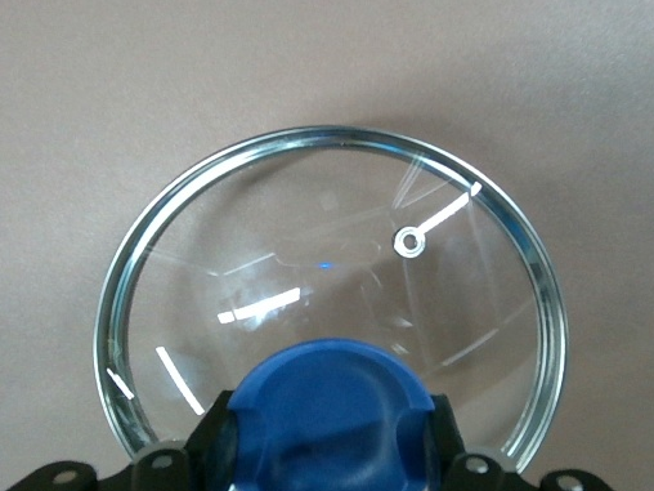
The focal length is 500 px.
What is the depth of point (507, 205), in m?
0.184
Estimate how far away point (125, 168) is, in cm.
21.5
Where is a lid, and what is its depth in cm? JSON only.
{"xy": [322, 232], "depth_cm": 21.8}
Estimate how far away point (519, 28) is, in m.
0.214
